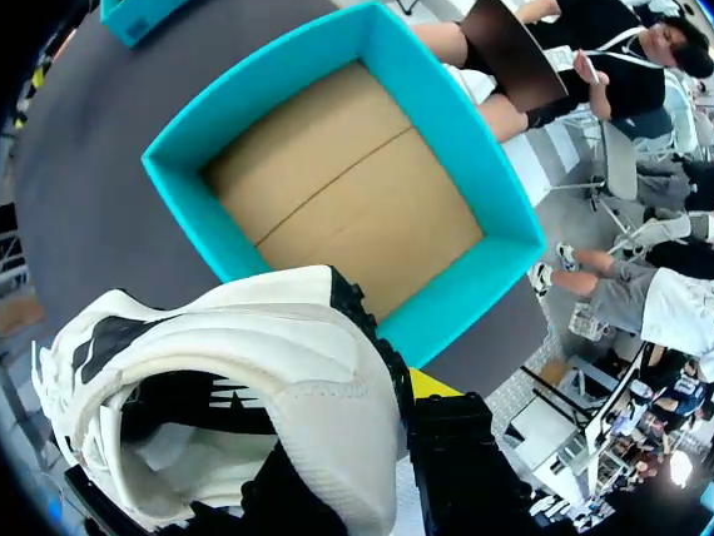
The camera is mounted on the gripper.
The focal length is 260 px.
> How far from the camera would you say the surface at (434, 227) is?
Around 37.9 centimetres.
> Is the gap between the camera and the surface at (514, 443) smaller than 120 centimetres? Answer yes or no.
no
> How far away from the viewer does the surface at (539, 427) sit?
I'd estimate 135.2 centimetres.
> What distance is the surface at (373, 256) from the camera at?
Estimated at 37.7 centimetres.
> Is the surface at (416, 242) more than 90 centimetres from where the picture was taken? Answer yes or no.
no
